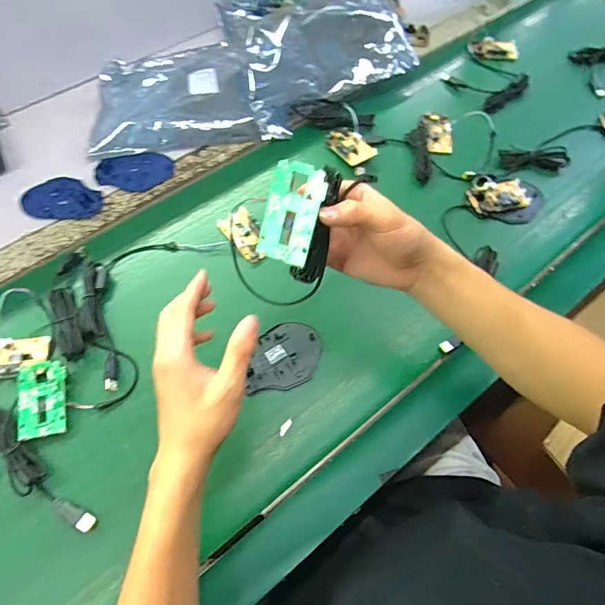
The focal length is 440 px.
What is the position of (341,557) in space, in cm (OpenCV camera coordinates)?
(4.3, 28.1, 48.2)

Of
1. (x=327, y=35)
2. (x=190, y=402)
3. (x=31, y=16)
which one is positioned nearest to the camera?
(x=190, y=402)

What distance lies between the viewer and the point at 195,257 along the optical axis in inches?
22.64

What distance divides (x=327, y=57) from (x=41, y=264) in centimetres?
55.1

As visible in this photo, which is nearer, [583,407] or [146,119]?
[583,407]

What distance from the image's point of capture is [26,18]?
31.55 inches

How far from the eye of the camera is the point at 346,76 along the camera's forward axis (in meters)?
0.708

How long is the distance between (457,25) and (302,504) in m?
0.955

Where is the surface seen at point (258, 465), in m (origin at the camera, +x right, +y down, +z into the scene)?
(-0.046, 0.172, 0.462)

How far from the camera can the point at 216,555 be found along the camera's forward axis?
426mm

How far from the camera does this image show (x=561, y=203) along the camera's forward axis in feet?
2.064

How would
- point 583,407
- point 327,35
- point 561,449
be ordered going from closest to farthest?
point 583,407 < point 561,449 < point 327,35

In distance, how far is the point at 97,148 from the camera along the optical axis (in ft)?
2.107

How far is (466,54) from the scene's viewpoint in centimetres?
82.4

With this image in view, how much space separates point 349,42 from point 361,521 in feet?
2.351

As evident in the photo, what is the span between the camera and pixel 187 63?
70.6 centimetres

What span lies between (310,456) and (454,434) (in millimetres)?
280

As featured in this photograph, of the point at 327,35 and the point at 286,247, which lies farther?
the point at 327,35

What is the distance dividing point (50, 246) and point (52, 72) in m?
0.493

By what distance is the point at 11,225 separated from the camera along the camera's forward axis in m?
0.596

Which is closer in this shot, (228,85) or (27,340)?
(27,340)

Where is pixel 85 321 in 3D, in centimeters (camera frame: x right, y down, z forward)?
(-25.0, 2.2, 50.3)

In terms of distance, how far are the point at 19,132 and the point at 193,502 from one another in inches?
25.49
